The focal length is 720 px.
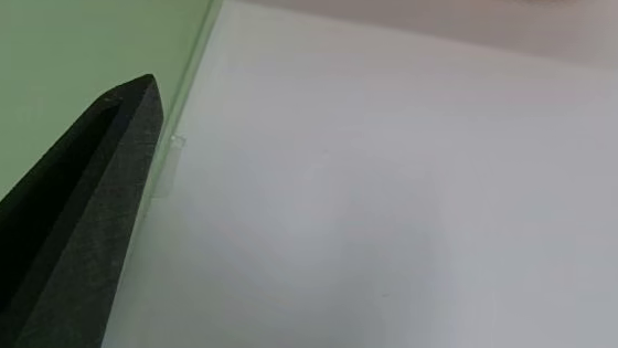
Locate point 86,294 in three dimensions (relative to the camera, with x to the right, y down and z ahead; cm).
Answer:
(-2.7, 1.5, 9.2)

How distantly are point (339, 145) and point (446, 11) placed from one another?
0.332ft

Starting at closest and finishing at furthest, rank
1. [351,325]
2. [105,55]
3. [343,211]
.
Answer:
[351,325] → [343,211] → [105,55]

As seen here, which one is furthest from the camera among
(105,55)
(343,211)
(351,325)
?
(105,55)

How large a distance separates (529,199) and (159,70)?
0.598 feet

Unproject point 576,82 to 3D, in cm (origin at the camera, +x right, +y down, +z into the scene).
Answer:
(13.6, -4.7, 35.2)

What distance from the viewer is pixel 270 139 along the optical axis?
0.330 metres

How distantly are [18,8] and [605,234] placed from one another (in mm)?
299

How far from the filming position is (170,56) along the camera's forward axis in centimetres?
34.8

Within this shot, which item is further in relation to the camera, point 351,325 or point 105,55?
point 105,55

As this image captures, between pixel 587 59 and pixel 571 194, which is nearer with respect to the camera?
pixel 571 194

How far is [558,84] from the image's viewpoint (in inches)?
13.81

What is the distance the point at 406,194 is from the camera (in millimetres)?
319

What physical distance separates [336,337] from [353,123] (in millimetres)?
101

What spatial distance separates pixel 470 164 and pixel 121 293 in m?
0.161

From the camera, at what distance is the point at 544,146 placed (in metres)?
0.334

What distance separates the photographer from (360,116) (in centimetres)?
33.7

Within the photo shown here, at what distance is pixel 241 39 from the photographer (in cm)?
35.6

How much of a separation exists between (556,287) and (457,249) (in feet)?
0.147

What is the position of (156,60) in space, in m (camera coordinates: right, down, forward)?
(-0.072, -0.055, 0.346)

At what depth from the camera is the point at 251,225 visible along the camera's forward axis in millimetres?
310

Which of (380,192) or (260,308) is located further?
(380,192)

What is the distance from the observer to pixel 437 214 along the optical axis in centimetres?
31.5
